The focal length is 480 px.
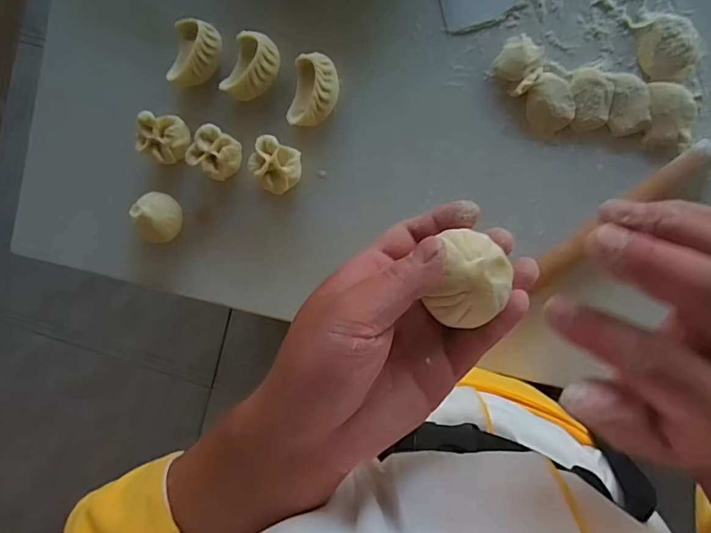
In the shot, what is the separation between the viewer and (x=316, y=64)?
1.484ft

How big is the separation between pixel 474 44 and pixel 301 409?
1.305 ft

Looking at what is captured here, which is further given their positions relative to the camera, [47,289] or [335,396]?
[47,289]

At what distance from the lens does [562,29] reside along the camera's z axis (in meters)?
0.454

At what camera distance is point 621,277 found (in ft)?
0.567

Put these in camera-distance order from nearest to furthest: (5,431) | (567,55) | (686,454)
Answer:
(686,454), (567,55), (5,431)

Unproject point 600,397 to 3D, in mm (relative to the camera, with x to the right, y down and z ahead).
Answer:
(90, 48, 178)

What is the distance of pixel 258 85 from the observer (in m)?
0.467

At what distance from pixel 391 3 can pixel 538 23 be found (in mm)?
140

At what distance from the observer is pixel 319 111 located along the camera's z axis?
1.527 feet

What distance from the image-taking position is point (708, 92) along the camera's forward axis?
44.3 cm

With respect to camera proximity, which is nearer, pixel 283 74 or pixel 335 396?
pixel 335 396

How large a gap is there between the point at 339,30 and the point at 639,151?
309 millimetres

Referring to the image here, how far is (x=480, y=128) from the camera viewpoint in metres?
0.462

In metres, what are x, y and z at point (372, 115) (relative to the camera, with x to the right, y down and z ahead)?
(0.017, -0.148, 0.474)

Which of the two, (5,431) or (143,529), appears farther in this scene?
(5,431)

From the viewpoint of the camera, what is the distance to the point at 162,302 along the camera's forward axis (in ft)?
4.930

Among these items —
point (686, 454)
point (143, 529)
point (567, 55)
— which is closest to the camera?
point (686, 454)

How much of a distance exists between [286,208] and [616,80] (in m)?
0.329

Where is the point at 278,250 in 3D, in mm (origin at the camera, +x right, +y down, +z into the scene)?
(-78, -16, 493)

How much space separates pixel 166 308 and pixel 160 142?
1145 millimetres

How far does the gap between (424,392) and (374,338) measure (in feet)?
0.152

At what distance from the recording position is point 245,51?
457 mm
